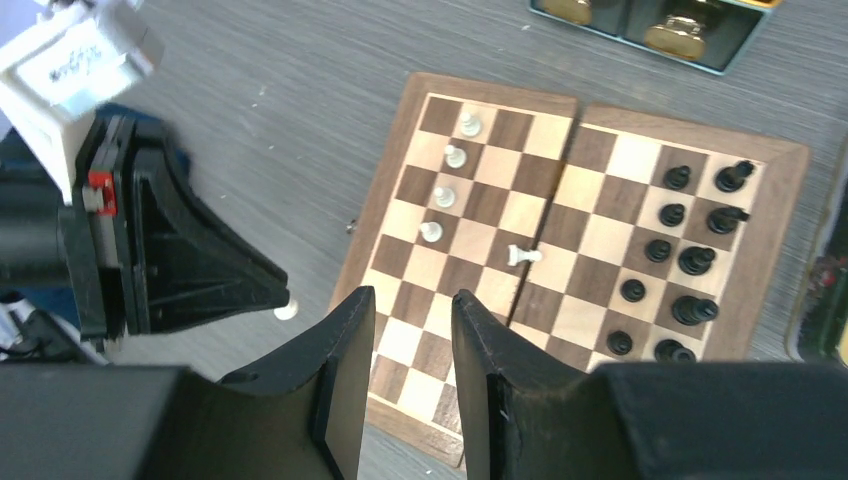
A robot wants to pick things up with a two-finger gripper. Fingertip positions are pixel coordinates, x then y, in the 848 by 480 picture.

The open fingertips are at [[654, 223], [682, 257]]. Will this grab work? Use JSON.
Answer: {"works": false, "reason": "finger_hits_object"}

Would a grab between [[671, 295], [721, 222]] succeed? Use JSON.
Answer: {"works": false, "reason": "blocked"}

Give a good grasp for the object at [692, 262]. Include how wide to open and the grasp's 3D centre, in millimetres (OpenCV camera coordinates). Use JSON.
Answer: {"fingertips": [[676, 275], [718, 245]], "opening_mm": 32, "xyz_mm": [181, 10, 279]}

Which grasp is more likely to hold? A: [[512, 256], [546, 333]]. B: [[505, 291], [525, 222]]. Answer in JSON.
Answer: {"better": "B", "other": "finger_hits_object"}

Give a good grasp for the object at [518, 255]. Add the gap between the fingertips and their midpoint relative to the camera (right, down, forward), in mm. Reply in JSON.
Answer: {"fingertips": [[507, 219], [535, 294]], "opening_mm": 59, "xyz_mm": [75, 8, 317]}

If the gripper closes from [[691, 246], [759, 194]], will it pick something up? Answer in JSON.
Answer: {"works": false, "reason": "blocked"}

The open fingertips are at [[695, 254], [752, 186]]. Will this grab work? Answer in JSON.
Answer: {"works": false, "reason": "blocked"}

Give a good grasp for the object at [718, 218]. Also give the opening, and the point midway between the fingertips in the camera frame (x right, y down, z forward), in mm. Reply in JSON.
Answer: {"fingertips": [[708, 239], [738, 201]], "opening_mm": 31, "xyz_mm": [198, -16, 278]}

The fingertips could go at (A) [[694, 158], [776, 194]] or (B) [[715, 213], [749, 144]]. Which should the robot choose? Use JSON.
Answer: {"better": "A", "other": "blocked"}

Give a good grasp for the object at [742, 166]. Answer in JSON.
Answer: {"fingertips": [[702, 159], [765, 194]]}

